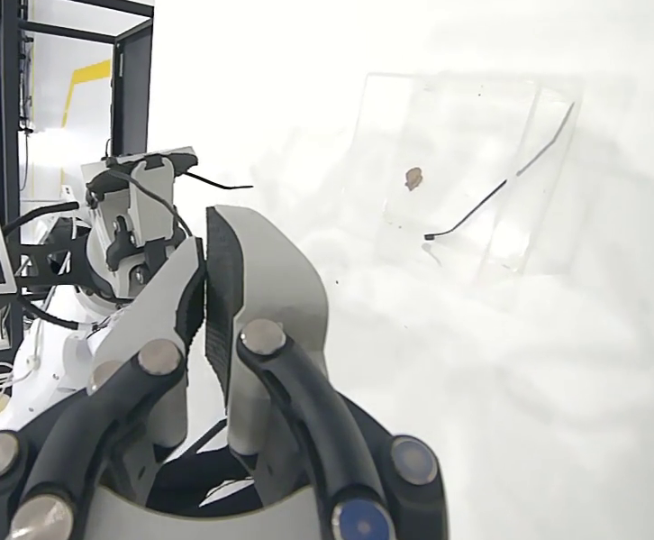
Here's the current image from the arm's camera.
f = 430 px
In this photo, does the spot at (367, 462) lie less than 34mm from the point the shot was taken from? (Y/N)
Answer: N.
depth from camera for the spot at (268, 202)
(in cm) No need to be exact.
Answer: 39cm.
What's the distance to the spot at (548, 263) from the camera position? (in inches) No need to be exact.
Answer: 10in.
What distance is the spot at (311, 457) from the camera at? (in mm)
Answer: 74mm.
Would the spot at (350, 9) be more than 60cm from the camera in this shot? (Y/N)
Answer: N.
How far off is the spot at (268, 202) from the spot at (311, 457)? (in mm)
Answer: 331mm.
